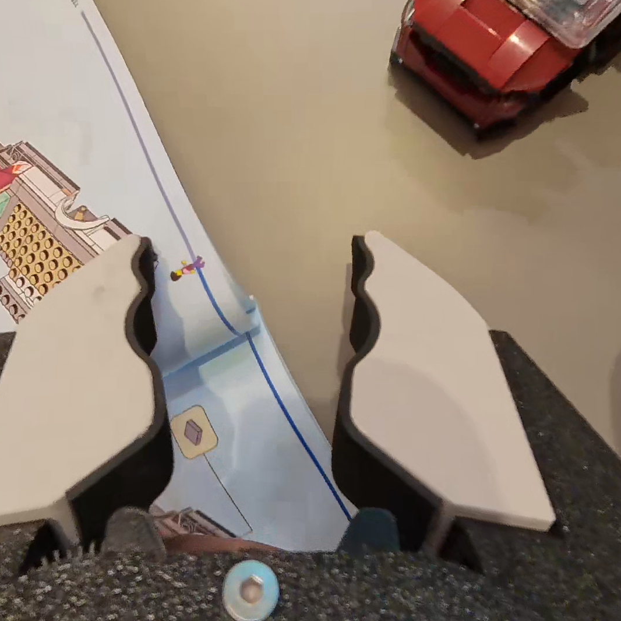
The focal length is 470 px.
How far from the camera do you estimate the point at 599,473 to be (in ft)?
0.24

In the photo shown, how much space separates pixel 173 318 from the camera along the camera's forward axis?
14.4cm

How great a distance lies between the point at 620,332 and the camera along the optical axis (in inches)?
6.49

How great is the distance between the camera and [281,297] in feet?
0.56

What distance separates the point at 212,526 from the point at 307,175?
125 mm

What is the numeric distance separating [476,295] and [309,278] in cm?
5.6

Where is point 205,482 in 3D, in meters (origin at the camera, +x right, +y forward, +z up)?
(-0.035, 0.155, -0.056)

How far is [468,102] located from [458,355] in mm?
97

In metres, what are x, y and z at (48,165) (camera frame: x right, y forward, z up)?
(-0.097, 0.159, 0.053)

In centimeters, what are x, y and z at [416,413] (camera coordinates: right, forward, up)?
(1.6, 7.8, -1.6)

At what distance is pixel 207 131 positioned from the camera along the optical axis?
0.17 metres

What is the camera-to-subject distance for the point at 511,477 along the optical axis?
71mm

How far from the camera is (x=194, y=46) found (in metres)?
0.17

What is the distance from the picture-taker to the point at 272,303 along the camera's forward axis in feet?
0.56

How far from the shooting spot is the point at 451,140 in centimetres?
16.6

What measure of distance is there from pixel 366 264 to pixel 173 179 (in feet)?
0.24
